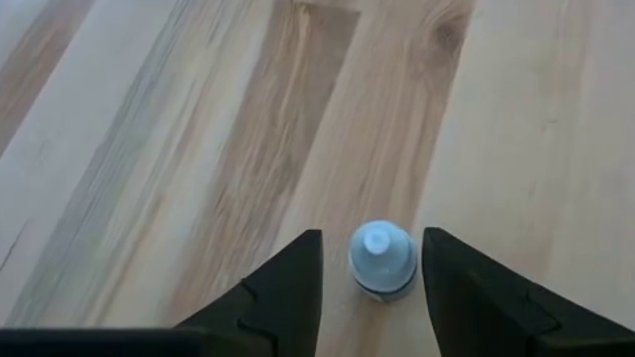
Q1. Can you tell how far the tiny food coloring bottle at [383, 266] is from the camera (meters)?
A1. Around 0.12 m.

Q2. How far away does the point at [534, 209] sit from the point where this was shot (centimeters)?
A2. About 14 cm.

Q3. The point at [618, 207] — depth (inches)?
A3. Roughly 5 in from the viewpoint.

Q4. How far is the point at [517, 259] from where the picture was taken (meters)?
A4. The camera is 0.14 m from the point at [517, 259].

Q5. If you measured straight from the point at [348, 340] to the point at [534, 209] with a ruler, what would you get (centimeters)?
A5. Best guess: 8 cm.

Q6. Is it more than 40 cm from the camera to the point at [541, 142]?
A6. No

